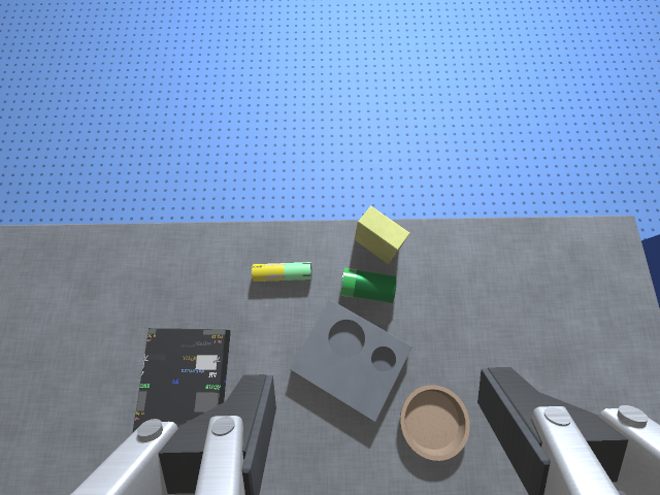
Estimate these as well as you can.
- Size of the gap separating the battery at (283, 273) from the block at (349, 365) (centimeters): 3.3 centimeters
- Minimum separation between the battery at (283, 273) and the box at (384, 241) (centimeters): 6.2 centimeters
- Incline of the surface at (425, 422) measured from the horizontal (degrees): 0°
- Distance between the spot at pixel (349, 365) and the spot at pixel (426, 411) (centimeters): 9.9 centimeters
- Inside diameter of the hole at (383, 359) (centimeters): 2.7 centimeters
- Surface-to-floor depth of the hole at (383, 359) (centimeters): 1.1 centimeters
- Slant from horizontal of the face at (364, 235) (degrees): 90°
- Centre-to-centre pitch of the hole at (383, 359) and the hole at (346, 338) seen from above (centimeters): 4.6 centimeters
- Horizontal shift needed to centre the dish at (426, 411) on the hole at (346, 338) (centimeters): 12.6 centimeters
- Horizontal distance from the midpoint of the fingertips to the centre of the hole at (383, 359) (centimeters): 4.4 centimeters
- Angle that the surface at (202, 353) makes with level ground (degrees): 0°
